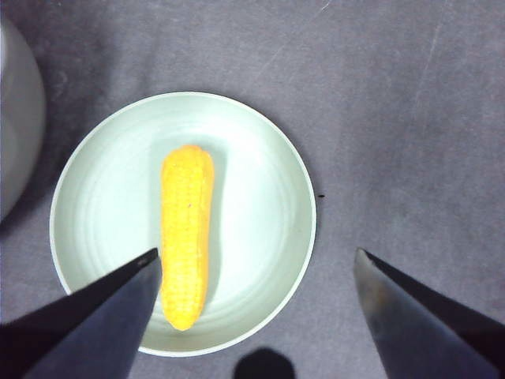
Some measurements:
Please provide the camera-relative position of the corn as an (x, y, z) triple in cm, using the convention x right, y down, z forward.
(-5.2, -1.5, 26.3)
